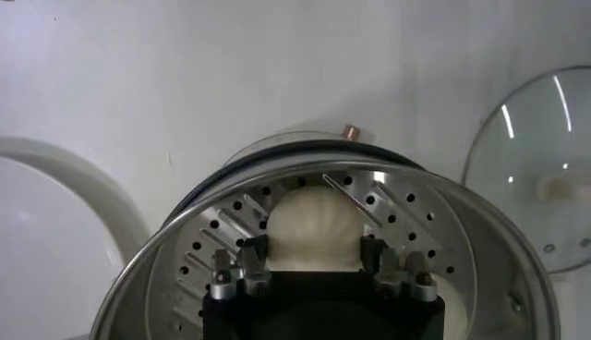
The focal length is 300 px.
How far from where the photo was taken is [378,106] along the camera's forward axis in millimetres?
365

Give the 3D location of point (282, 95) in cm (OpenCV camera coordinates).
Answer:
(-2.0, -8.8, 35.3)

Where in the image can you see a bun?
[312, 222]

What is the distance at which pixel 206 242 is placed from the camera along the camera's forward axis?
0.775ft

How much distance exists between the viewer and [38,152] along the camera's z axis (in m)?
0.342

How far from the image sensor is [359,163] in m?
0.194

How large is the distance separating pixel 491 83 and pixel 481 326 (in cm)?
28.1

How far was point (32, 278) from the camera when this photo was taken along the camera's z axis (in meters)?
0.369

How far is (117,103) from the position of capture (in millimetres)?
338

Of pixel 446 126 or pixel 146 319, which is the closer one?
pixel 146 319

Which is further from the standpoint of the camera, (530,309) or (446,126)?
(446,126)

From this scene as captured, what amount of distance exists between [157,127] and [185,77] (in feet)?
0.219

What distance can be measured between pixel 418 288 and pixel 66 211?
0.389 m

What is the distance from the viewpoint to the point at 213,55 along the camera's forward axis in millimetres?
337

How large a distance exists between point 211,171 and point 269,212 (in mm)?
156

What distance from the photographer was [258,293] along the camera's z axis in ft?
0.476

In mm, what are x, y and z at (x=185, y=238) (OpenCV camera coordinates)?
(-87, 51, 230)

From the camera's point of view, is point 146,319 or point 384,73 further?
point 384,73
